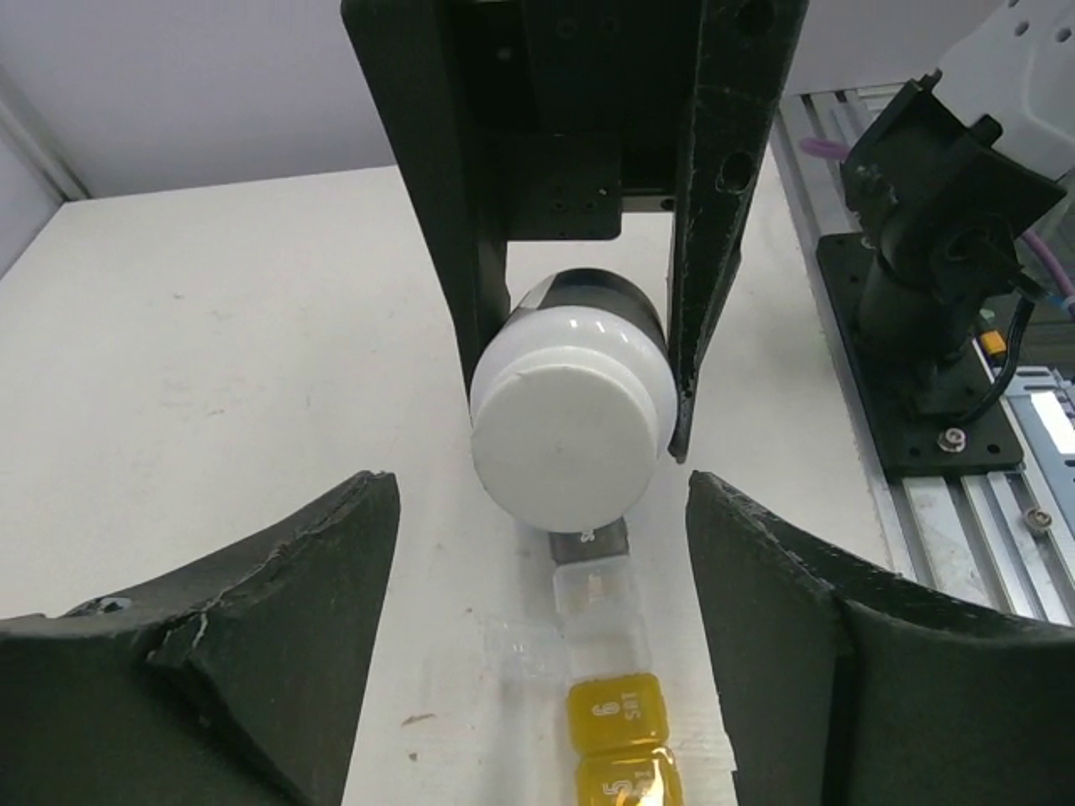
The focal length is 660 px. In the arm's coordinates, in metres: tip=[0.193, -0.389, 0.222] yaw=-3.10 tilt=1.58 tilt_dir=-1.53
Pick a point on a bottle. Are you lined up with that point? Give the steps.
Bottle: pixel (573, 387)
Going straight down, the gripper lands at: (538, 489)
Offset right in the image ~ 0.011 m
Offset up in the image ~ 0.007 m
Image right, in the arm's axes = (cos(yaw), sin(yaw)) = (cos(-3.10), sin(-3.10)) = (-0.999, -0.042)
Image up, in the arm's axes = (-sin(yaw), cos(yaw)) = (0.042, -0.999)
Move = offset right * image right + offset up * image up = 0.011 * (-0.999, -0.042) + 0.007 * (0.042, -0.999) = (-0.011, -0.007) m
New position = tip + move = (0.193, -0.389) + (-0.011, -0.007) = (0.182, -0.396) m
Length of the move = sqrt((-0.011)**2 + (-0.007)**2) = 0.013 m
Lined up (within 0.02 m)? 0.013 < 0.02, so yes
